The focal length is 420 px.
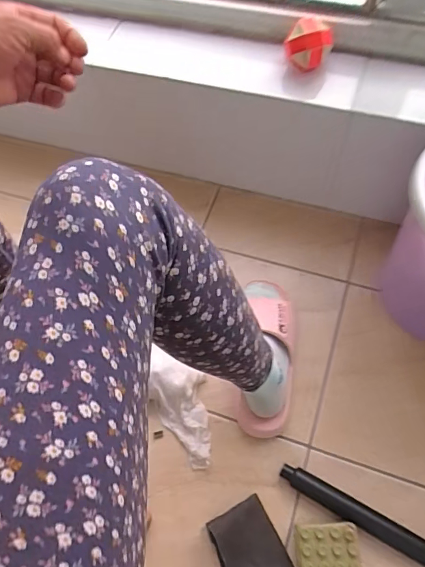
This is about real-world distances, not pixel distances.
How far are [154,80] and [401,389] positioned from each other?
65.9 centimetres

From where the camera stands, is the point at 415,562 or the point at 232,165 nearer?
the point at 415,562

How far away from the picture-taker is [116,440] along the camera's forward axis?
0.292 metres

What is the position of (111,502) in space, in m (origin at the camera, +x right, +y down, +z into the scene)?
(-0.067, 0.145, 0.280)

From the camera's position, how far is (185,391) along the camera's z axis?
697mm

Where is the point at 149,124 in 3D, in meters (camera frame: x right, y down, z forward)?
(-0.123, -0.313, 0.836)

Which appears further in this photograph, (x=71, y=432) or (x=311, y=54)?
(x=311, y=54)

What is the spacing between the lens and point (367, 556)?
599 millimetres

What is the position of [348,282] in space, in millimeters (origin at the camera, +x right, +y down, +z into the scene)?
(251, -2, 787)

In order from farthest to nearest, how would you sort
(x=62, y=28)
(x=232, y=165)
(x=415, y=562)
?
1. (x=232, y=165)
2. (x=415, y=562)
3. (x=62, y=28)

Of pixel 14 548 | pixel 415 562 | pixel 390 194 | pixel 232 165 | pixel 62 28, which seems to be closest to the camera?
pixel 14 548

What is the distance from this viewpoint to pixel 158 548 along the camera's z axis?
639 mm

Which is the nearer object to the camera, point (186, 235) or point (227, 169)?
point (186, 235)

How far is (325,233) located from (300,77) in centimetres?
28.6

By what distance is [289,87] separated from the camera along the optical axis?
714mm

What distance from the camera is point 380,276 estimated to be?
29.96 inches

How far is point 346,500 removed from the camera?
62.2 centimetres

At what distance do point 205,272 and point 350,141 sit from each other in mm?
451

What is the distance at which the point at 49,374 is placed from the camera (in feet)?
0.902

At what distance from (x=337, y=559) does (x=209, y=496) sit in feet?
0.650

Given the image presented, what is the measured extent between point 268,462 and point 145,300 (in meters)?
0.451

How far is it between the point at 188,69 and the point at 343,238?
475mm

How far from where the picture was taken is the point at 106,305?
302 mm
